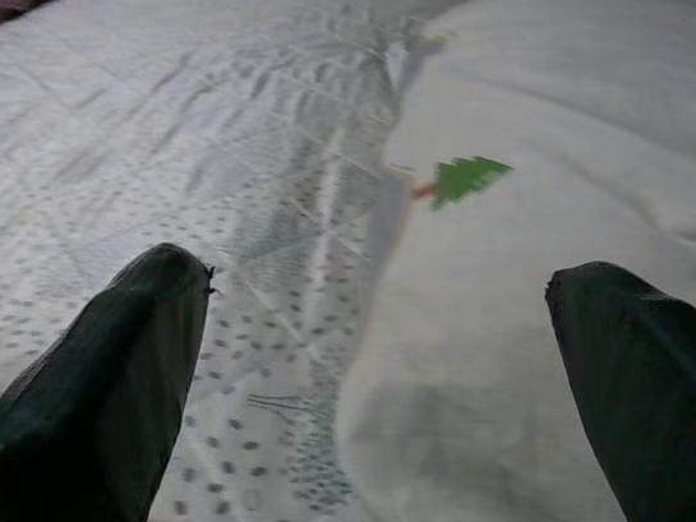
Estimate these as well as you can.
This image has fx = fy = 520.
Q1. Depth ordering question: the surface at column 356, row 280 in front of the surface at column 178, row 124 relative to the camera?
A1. Yes.

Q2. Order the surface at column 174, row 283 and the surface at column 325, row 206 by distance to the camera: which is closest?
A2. Checking the surface at column 174, row 283 against the surface at column 325, row 206, the one with less depth is the surface at column 174, row 283.

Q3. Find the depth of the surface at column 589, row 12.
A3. Seen from the camera, the surface at column 589, row 12 lies at a depth of 37.4 cm.

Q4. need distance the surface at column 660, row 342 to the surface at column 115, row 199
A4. The distance from the surface at column 660, row 342 to the surface at column 115, row 199 is 52.3 cm.

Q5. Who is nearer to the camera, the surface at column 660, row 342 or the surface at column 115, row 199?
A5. Between the surface at column 660, row 342 and the surface at column 115, row 199, the one that comes first in depth is the surface at column 660, row 342.

